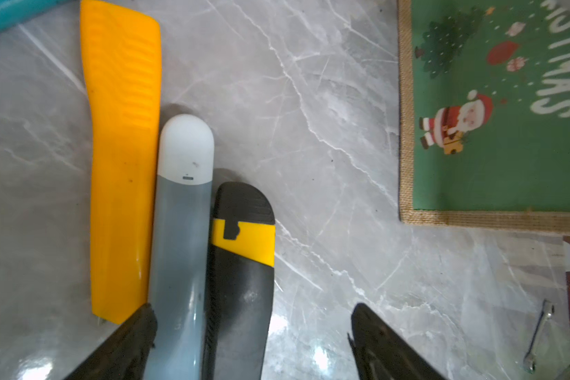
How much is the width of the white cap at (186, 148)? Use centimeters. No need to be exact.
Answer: about 3 cm
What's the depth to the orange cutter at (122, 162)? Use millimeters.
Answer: about 107 mm
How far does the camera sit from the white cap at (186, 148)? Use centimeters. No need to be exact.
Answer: about 12 cm
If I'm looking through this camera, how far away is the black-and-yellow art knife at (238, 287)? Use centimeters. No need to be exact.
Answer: about 13 cm
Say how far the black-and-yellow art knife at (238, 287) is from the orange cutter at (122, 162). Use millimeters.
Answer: about 83 mm
